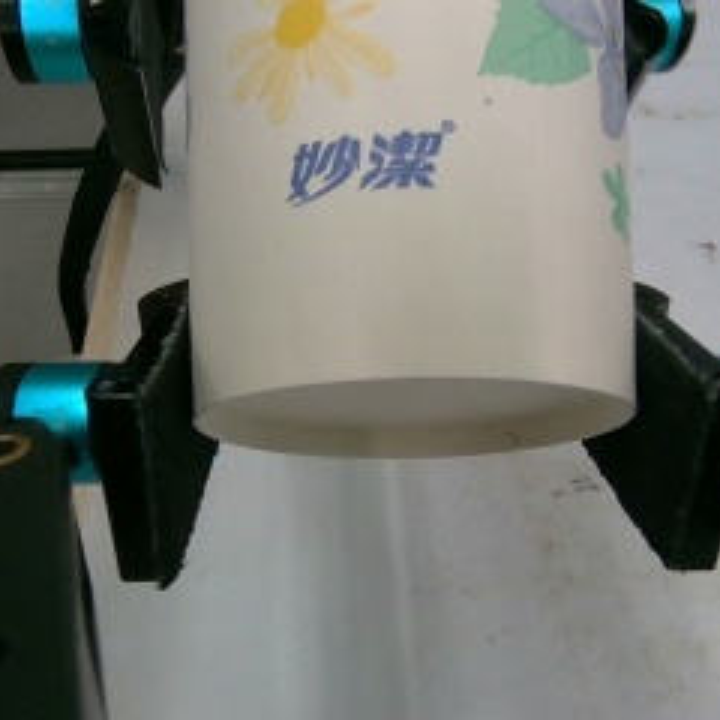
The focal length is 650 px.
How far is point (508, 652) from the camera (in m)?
0.18
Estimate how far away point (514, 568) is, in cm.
19.5
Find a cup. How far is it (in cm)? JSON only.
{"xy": [406, 226], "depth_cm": 6.9}
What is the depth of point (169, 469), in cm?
8.5
